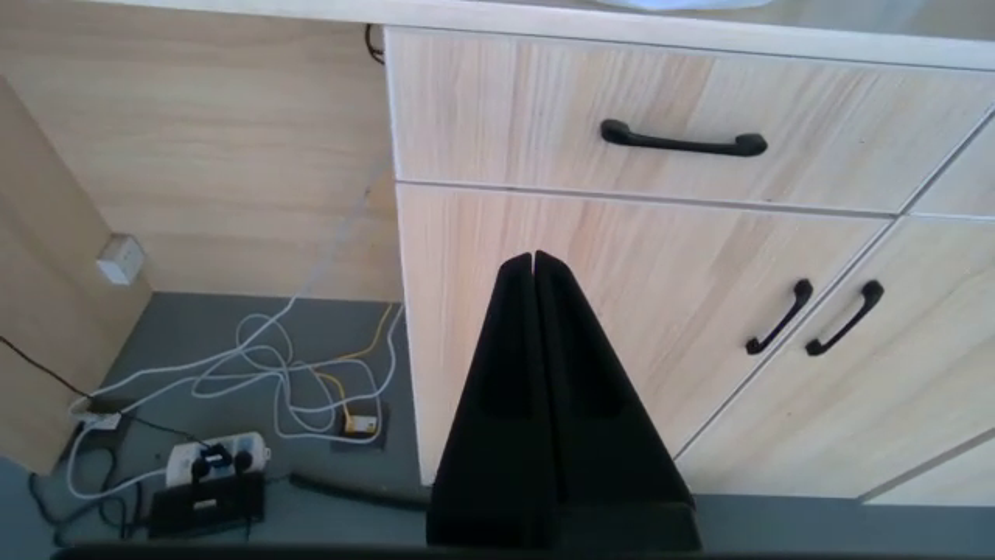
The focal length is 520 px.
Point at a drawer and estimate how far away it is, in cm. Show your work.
Position in the image: (502, 100)
Endpoints: (392, 103), (961, 141)
Span in the image = sqrt((961 - 392)^2 + (141 - 103)^2) = 570 px
Real span: about 39.9 cm
Distance = focal length * real span / span in the image = 520 * 39.9 / 570 = 36.4 cm
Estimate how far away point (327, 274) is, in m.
1.220
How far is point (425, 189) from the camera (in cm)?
40.1
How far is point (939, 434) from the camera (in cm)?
81.5
